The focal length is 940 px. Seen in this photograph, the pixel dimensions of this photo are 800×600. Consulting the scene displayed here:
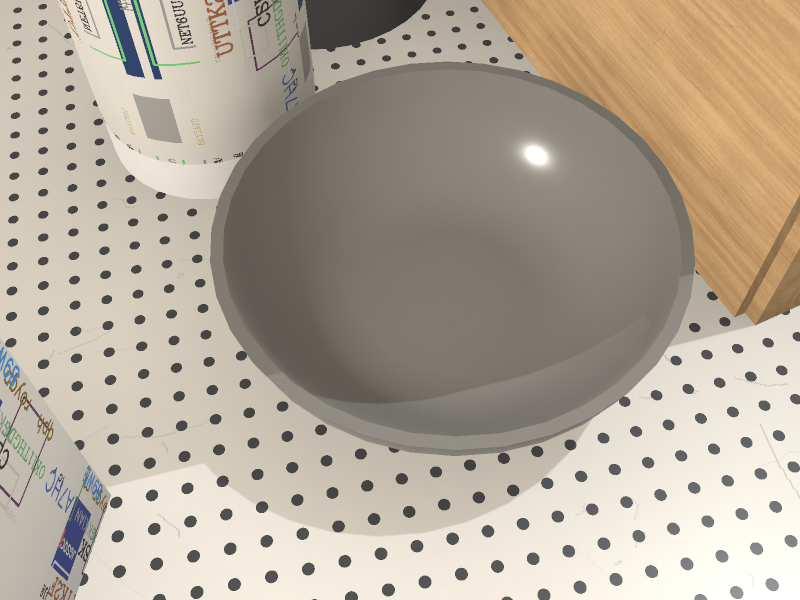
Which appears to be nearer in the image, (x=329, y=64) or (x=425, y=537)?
(x=425, y=537)

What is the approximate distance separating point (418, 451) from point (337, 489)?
0.113 ft

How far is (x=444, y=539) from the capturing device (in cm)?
21.6

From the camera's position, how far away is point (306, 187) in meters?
0.252

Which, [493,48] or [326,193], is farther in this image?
[493,48]

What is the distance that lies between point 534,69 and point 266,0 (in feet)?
0.341

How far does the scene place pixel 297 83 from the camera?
0.849 feet

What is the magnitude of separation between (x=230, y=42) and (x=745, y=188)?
128 mm

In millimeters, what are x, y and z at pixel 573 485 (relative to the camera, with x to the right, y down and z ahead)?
(41, 44, 222)

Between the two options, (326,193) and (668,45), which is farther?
(326,193)

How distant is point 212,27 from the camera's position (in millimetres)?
223

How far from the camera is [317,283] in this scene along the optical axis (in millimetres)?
247

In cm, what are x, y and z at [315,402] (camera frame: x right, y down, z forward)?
(-1.8, 2.1, 19.7)

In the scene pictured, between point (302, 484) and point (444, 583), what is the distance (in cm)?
4.1

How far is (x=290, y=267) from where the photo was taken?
0.244 meters

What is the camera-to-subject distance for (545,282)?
25.0 cm

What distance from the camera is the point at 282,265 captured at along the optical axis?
24.2 centimetres
